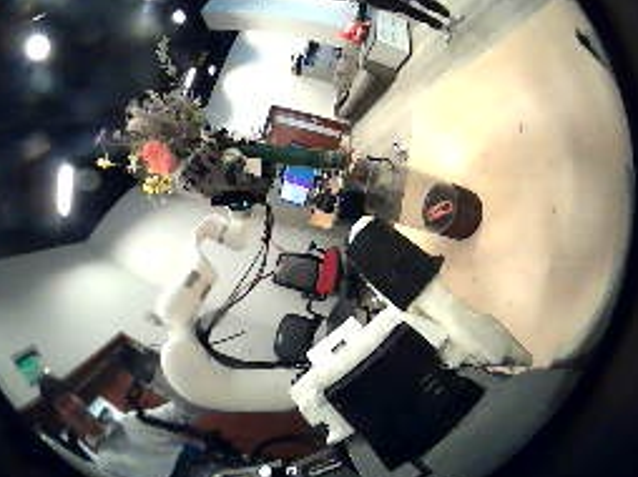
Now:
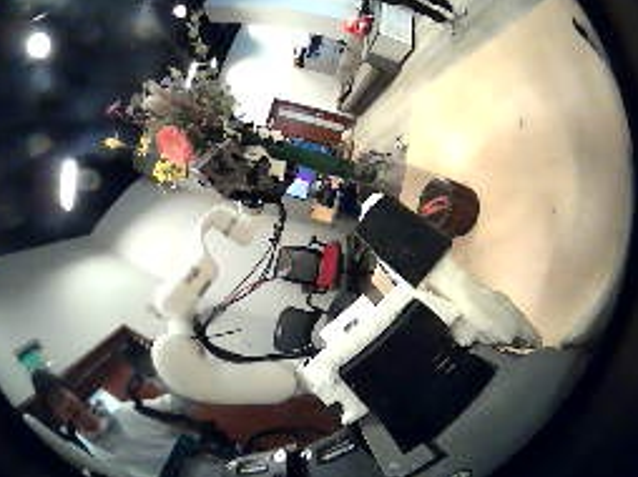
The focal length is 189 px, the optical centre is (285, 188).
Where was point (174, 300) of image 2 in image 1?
[175, 303]
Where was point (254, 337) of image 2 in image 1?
[255, 344]
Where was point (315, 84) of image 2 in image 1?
[312, 90]
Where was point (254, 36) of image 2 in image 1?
[253, 43]
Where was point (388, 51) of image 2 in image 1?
[385, 57]
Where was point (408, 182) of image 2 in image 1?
[410, 187]
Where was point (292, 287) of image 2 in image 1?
[292, 294]
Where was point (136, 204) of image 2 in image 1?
[136, 206]
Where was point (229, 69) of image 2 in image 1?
[227, 76]
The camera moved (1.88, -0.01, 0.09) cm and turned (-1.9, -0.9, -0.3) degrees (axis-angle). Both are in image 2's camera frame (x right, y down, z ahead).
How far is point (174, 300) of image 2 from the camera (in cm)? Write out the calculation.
Same point in image 1: (175, 303)
Lens distortion: too large to triangulate
Estimated depth ≈ 33.6 cm
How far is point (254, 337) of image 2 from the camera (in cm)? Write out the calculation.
Same point in image 1: (255, 344)
Lens distortion: too large to triangulate
Estimated depth ≈ 155.5 cm
